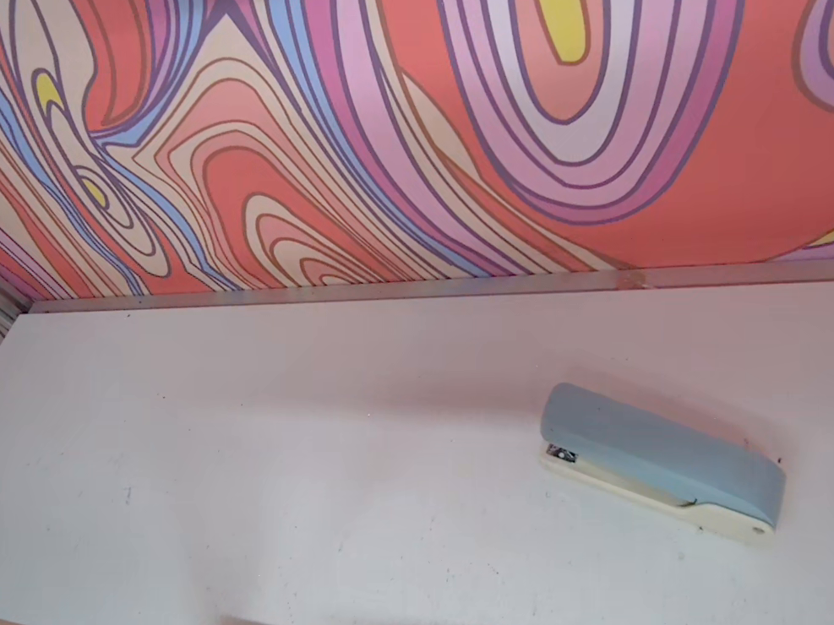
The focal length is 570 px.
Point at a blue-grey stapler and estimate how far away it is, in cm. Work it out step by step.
Position in the image: (625, 450)
Endpoints: (646, 505), (676, 423)
Apparent span = √((676 − 646)² + (505 − 423)²) = 87 px
True span ≈ 5.9 cm
Distance from the camera = focal length × true span / apparent span = 570 × 5.9 / 87 = 38.7 cm
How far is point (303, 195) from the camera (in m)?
0.534
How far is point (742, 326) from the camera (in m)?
0.439
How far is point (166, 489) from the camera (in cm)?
52.1
